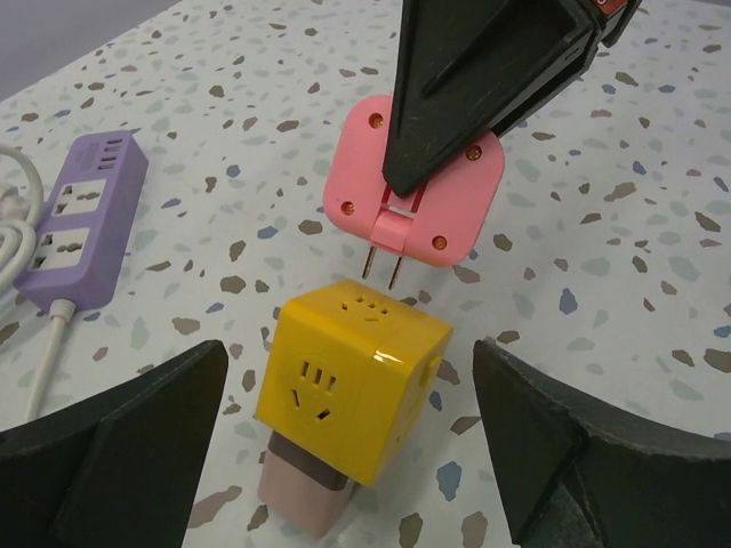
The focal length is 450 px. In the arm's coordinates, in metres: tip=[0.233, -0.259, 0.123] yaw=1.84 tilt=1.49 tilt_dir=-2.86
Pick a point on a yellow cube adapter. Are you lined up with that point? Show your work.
Yellow cube adapter: pixel (356, 354)
Where the gripper would land if lowered vertically: (355, 377)
Error right in the image: about 0.001 m
Error up in the image: about 0.007 m
Image right, in the arm's axes = (cos(yaw), sin(yaw)) = (cos(1.84), sin(1.84)) = (-0.266, 0.964)
Image up, in the arm's axes = (-sin(yaw), cos(yaw)) = (-0.964, -0.266)
Move = error right * image right + error up * image up = 0.001 * (-0.266, 0.964) + 0.007 * (-0.964, -0.266) = (-0.007, -0.001) m
New position = tip + move = (0.233, -0.259) + (-0.007, -0.001) = (0.226, -0.260) m
Length of the move = sqrt((-0.007)^2 + (-0.001)^2) = 0.007 m
Lined up (within 0.02 m)? 0.007 < 0.02, so yes
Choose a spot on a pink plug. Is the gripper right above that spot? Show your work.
Pink plug: pixel (432, 227)
Where the gripper would land if lowered vertically: (355, 377)
Error right in the image: about 0.032 m
Error up in the image: about 0.048 m
Image right, in the arm's axes = (cos(yaw), sin(yaw)) = (cos(1.84), sin(1.84)) = (-0.266, 0.964)
Image up, in the arm's axes = (-sin(yaw), cos(yaw)) = (-0.964, -0.266)
Move = error right * image right + error up * image up = 0.032 * (-0.266, 0.964) + 0.048 * (-0.964, -0.266) = (-0.055, 0.018) m
New position = tip + move = (0.233, -0.259) + (-0.055, 0.018) = (0.178, -0.241) m
Length of the move = sqrt((-0.055)^2 + 0.018^2) = 0.058 m
Lined up (within 0.02 m)? 0.058 >= 0.02, so no
